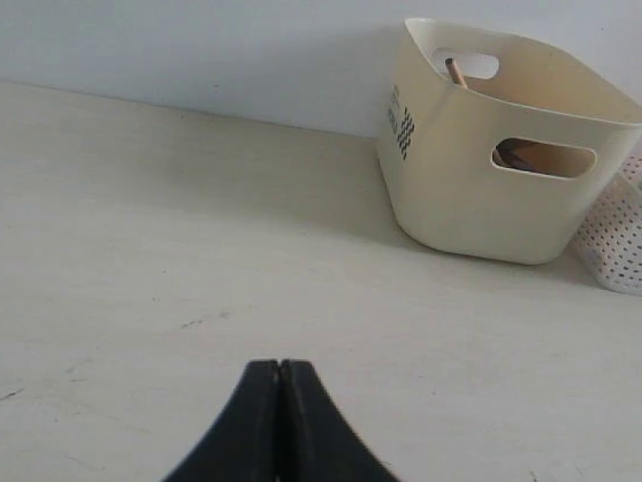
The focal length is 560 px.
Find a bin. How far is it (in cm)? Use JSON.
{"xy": [488, 196], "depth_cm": 45.2}
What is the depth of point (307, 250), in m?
0.467
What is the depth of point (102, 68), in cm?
63.0
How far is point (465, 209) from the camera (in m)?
0.463
